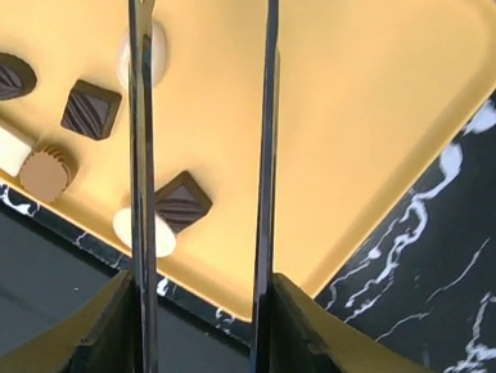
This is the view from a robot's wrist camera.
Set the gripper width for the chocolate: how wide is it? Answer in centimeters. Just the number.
2.6
